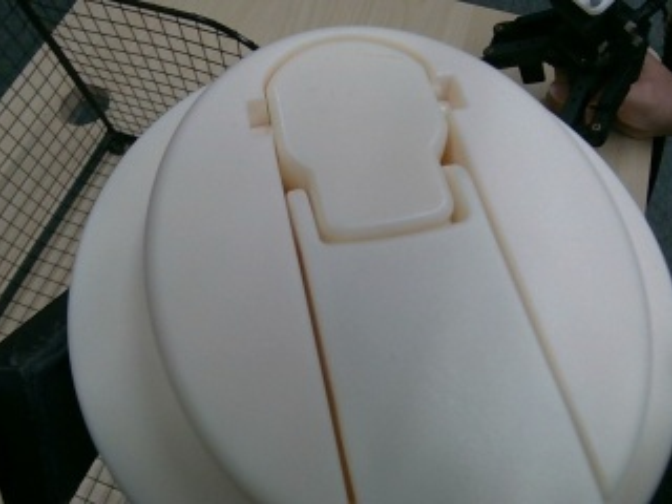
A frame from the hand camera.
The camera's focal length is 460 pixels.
Can you measure the lid at (370, 284) to point (379, 244)?
0.006 m
What is the distance between the camera and point (635, 112)?
A. 0.563 m B. 0.372 m C. 0.852 m
B
Looking at this photo, what's the depth of the lid at (370, 284)?
A. 0.035 m B. 0.102 m C. 0.021 m D. 0.060 m
D
Give me the range from the camera to point (496, 120).
A. 0.111 m B. 0.074 m
B
Camera-wise, point (135, 171) or point (460, 318), which is closer?
A. point (135, 171) B. point (460, 318)
B
How far from the camera would you say point (334, 467) is?
A. 0.025 m B. 0.017 m C. 0.036 m D. 0.052 m
D
